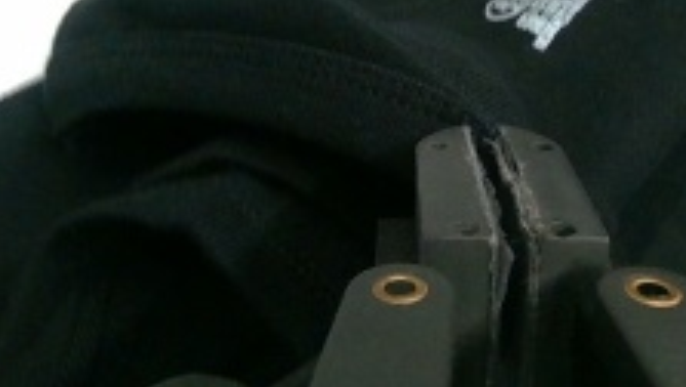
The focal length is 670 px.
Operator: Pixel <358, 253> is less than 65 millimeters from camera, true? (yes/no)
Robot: No.
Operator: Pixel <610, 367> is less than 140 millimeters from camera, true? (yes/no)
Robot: Yes.
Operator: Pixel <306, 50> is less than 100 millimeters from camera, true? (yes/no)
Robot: No.
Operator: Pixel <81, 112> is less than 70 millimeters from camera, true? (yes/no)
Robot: No.
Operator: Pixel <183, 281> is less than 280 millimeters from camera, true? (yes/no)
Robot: Yes.
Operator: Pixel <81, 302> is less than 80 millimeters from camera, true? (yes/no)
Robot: No.
